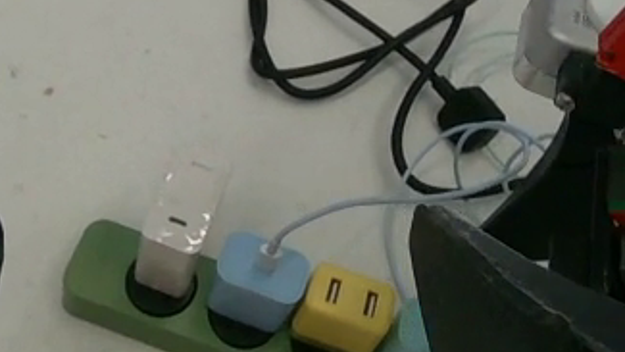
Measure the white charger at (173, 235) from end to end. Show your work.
Actual size ≈ 7.1 cm
Edges: (156, 289), (200, 156)
Apparent size = √((200 - 156)² + (289 - 156)²) = 140 px
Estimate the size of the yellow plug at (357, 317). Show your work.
Actual size ≈ 4.1 cm
Edges: (305, 298), (390, 329)
Apparent size = √((390 - 305)² + (329 - 298)²) = 90 px
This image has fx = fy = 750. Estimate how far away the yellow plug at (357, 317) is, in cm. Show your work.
Distance from the camera = focal length · actual size / apparent size = 750 · 4.1 / 90 = 34.2 cm
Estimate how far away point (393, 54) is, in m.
0.54
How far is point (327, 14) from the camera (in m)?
0.55
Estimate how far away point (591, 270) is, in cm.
22.6
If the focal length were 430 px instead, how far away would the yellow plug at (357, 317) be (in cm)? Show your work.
Distance from the camera = focal length · actual size / apparent size = 430 · 4.1 / 90 = 19.6 cm
